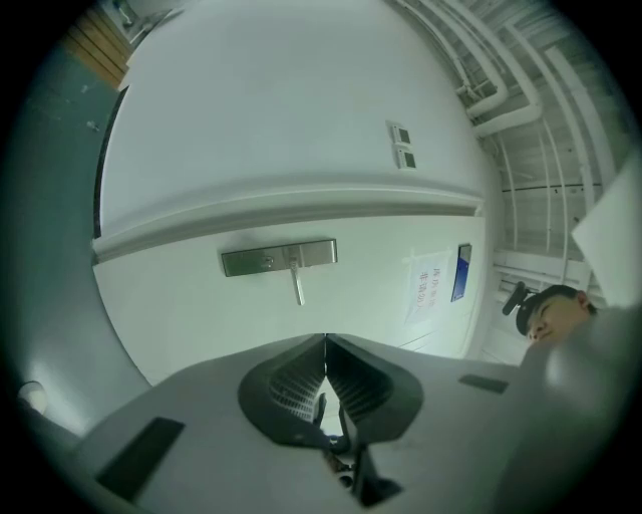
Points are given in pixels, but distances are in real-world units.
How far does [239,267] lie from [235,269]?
1.6cm

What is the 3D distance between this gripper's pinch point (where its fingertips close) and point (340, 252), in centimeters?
40.6

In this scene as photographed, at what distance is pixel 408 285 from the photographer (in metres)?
0.595

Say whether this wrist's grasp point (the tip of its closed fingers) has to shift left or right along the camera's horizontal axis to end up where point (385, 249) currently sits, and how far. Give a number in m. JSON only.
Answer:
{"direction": "right", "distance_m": 0.226}

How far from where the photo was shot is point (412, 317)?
0.642 meters

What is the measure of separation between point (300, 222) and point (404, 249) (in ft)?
1.348

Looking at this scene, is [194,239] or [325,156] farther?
[325,156]

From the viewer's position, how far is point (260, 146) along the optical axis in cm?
45.8

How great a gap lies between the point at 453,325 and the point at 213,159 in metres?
1.528

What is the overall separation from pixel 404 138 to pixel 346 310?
82.0 centimetres

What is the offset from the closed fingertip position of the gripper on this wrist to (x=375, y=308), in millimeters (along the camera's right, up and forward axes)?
(208, -147, 471)

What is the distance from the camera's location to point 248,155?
45.7 centimetres

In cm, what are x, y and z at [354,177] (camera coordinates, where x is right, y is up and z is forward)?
(12.4, 32.0, 53.7)

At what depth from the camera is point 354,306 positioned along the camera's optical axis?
1.834ft

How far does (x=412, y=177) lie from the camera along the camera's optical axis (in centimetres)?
58.0

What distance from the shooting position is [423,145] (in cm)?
56.8

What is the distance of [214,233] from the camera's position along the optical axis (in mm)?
416

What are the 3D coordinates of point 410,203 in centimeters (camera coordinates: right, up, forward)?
(37.9, 24.3, 57.6)

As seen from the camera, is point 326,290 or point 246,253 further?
point 326,290

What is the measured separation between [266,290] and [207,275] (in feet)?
0.691

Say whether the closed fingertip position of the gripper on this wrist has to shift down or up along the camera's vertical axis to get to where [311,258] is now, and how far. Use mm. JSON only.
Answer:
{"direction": "up", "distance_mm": 57}

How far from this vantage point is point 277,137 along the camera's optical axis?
0.463 m

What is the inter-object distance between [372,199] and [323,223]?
23.5cm

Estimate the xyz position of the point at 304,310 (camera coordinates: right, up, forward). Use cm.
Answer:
(-6.5, -18.3, 52.4)

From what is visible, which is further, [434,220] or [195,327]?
[434,220]
